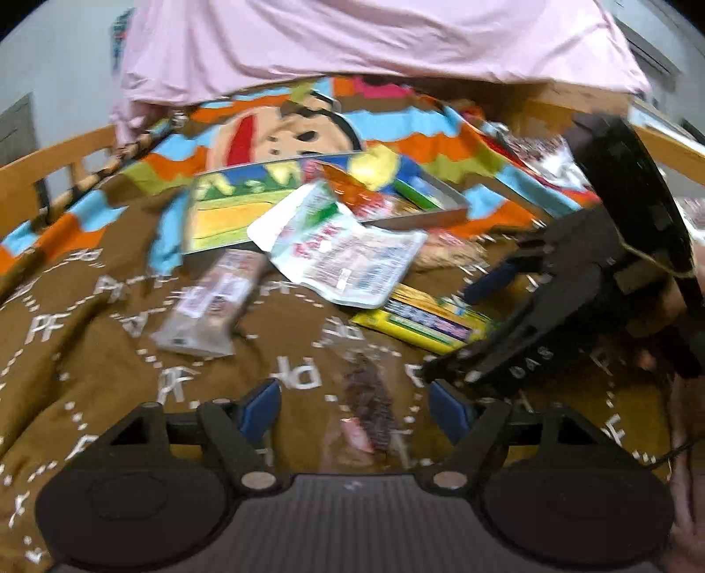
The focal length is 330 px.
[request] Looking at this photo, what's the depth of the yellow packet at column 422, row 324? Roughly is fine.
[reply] 10 inches.
